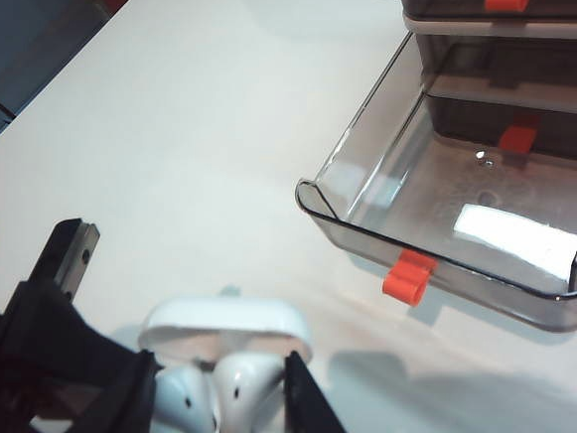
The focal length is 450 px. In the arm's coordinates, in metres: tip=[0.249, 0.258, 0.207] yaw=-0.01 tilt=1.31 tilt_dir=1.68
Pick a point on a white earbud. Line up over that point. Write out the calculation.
White earbud: at (239, 393)
Where the gripper would land: (242, 384)
Offset right in the image ~ -0.001 m
Offset up in the image ~ -0.001 m
Image right, in the arm's axes = (cos(yaw), sin(yaw)) = (cos(-0.01), sin(-0.01)) = (1.000, -0.010)
Image up, in the arm's axes = (-sin(yaw), cos(yaw)) = (0.010, 1.000)
Move = offset right * image right + offset up * image up = -0.001 * (1.000, -0.010) + (-0.001) * (0.010, 1.000) = (-0.001, -0.001) m
Target = tip + move = (0.249, 0.258) + (-0.001, -0.001) = (0.248, 0.257) m
Distance to move = sqrt((-0.001)**2 + (-0.001)**2) = 0.001 m
Lined up to begin with (within 0.02 m)? 0.001 < 0.02, so yes
